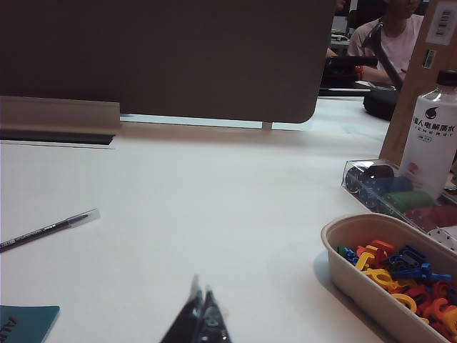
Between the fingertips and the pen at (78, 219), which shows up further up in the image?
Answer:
the pen at (78, 219)
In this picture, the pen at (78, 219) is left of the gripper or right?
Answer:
left
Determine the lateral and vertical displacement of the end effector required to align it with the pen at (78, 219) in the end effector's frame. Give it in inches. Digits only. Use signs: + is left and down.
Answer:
[7.0, 6.7]
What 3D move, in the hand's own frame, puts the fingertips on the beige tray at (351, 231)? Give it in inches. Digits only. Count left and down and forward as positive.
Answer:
[-5.3, 6.4, 8.3]
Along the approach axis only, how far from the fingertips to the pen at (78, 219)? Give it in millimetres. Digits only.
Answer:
233
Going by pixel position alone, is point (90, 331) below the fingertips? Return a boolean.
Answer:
true
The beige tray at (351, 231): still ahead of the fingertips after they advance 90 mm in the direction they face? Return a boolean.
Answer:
true
